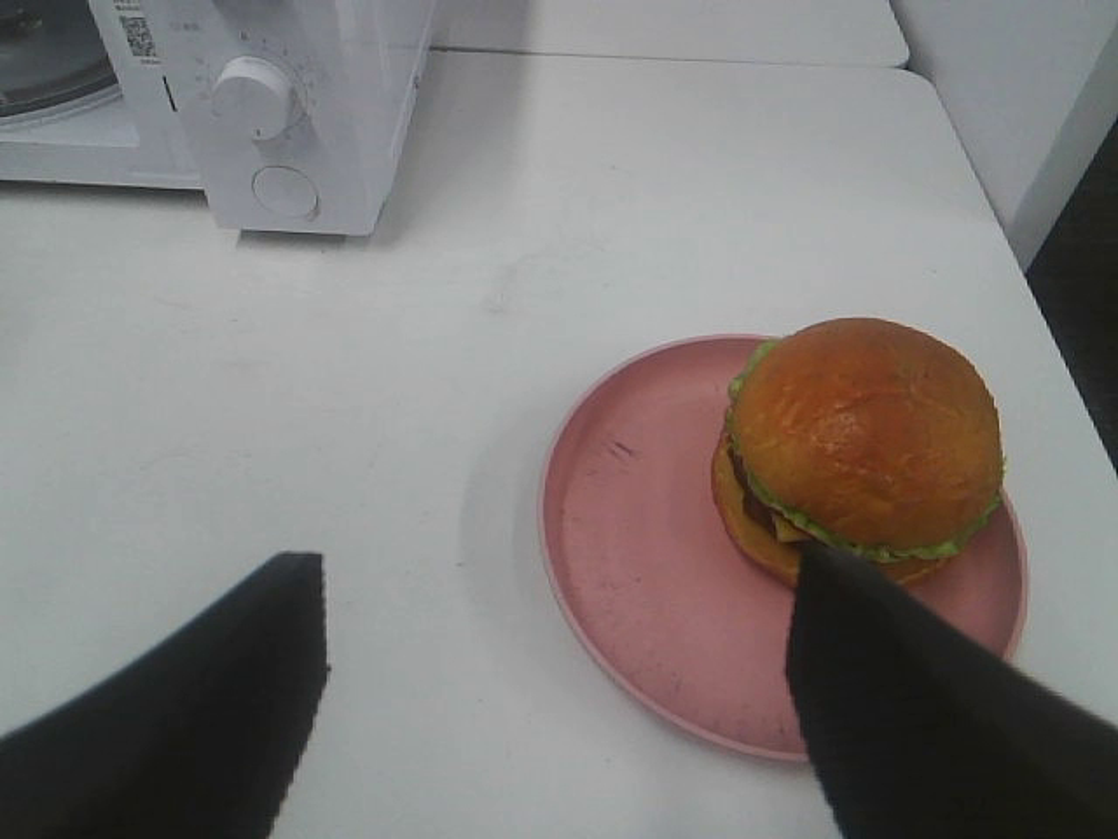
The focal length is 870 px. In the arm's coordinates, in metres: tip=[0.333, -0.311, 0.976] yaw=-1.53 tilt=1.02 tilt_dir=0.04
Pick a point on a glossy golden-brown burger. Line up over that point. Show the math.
Glossy golden-brown burger: pixel (860, 446)
Where the gripper would land: below the picture
Error right in the picture ≈ 0.115 m
Error up in the picture ≈ 0.127 m
Picture right, in the arm's axes = (cos(yaw), sin(yaw)) = (cos(-1.53), sin(-1.53)) = (0.041, -0.999)
Picture up, in the arm's axes = (-sin(yaw), cos(yaw)) = (0.999, 0.041)
Move = error right × picture right + error up × picture up = 0.115 × (0.041, -0.999) + 0.127 × (0.999, 0.041) = (0.132, -0.110) m
New position = tip + move = (0.333, -0.311) + (0.132, -0.110) = (0.465, -0.421) m
Distance to move = √(0.132² + (-0.110)²) = 0.172 m
Lined up before the move (within 0.02 m)? 0.172 ≥ 0.02, so no
